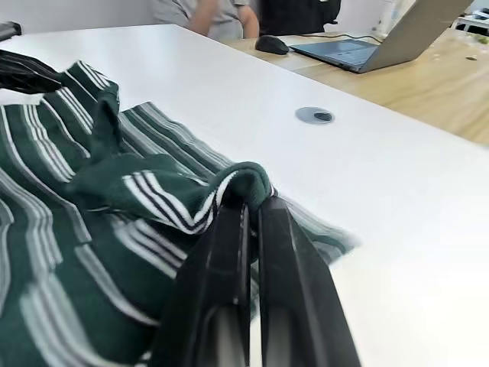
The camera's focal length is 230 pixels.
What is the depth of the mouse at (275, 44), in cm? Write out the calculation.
Real size ~ 9.6 cm
Opposite edges: (256, 41), (288, 47)
Apparent size = sqrt((288 - 256)**2 + (47 - 41)**2) = 33 px
Distance from the camera = focal length * real size / apparent size = 230 * 9.6 / 33 = 66.9 cm
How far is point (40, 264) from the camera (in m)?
0.14
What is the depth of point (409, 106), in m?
0.41
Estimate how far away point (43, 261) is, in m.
0.15
